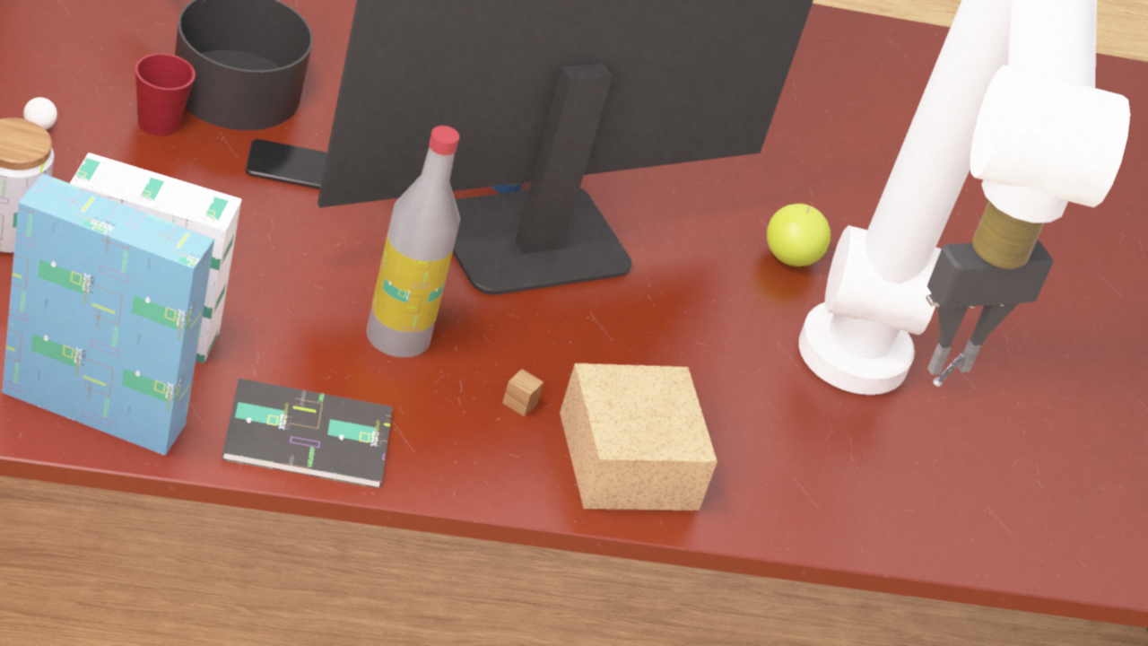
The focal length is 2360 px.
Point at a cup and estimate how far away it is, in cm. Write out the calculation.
Position in the image: (162, 92)
Edge pixels: (165, 54), (165, 135)
Size in pixels = 135 - 54 = 81 px
Actual size ≈ 10.1 cm
Distance from the camera = focal length × actual size / size in pixels = 2360 × 10.1 / 81 = 294.3 cm
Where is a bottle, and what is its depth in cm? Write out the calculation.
Position in the image: (417, 256)
Edge pixels: (388, 233), (452, 249)
Size in pixels = √((452 - 388)² + (249 - 233)²) = 66 px
Actual size ≈ 7.4 cm
Distance from the camera = focal length × actual size / size in pixels = 2360 × 7.4 / 66 = 264.6 cm
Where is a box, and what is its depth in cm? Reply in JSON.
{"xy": [105, 313], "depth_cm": 244.1}
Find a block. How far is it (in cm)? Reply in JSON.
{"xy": [523, 392], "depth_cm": 269.5}
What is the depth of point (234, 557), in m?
3.461
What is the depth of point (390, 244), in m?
2.652
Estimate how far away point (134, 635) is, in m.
3.315
